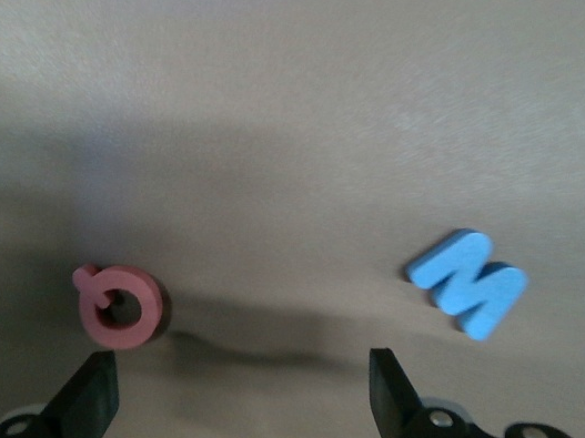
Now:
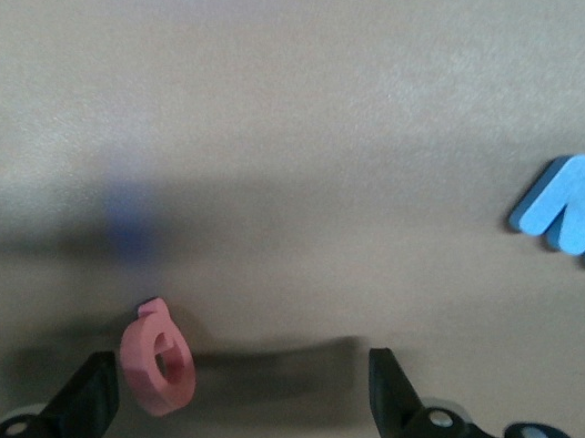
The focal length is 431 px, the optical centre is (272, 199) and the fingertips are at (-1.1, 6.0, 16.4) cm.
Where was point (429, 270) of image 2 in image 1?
[327, 290]
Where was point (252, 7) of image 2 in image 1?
[244, 10]
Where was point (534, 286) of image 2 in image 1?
[409, 331]
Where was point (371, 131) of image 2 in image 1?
[315, 155]
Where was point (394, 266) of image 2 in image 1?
[299, 278]
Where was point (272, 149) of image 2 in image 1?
[224, 143]
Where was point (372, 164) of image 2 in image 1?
[307, 184]
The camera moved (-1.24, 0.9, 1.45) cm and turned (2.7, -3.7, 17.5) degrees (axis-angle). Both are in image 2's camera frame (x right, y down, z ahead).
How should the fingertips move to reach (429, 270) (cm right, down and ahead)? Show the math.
Same point in image 1: (327, 290)
Lens distortion: small
Without the rotation = (327, 290) rotated by (-2.7, 3.7, -17.5) degrees = (384, 287)
Shift in x = 384 - 429 = -45 px
Pixels from centre = 384 - 272 = 112 px
Depth = (focal length * move right - pixels from centre * move ahead) / shift = (431 * (-1.24) - 112 * 1.45) / (-45) = (-534.44 - 162.4) / (-45) = -696.84 / (-45) = 15.5 cm
Right of the camera = (x - centre x) * depth / focal length = (429 - 272) * 15.5 / 431 = 5.6 cm
Down from the camera = (y - centre y) * depth / focal length = (270 - 199) * 15.5 / 431 = 2.6 cm
Offset = (right, down, depth) - fingertips = (5.6, 2.6, 15.5) - (-1.1, 6.0, 16.4) = (6.7, -3.4, -0.9) cm
Is that point where the fingertips would close? no
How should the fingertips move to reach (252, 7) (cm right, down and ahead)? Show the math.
Same point in image 1: (244, 10)
Lens distortion: small
Without the rotation = (244, 10) rotated by (-2.7, 3.7, -17.5) degrees = (221, 47)
Shift in y = 47 - 7 = 40 px
Pixels from centre = 47 - 199 = -152 px
Depth = (focal length * move down - pixels from centre * move ahead) / shift = (431 * 0.9 - (-152) * 1.45) / 40 = (387.9 - (-220.4)) / 40 = 608.3 / 40 = 15.2 cm
Right of the camera = (x - centre x) * depth / focal length = (252 - 272) * 15.2 / 431 = -0.7 cm
Down from the camera = (y - centre y) * depth / focal length = (7 - 199) * 15.2 / 431 = -6.8 cm
Offset = (right, down, depth) - fingertips = (-0.7, -6.8, 15.2) - (-1.1, 6.0, 16.4) = (0.4, -12.8, -1.2) cm
Is that point where the fingertips would close? no
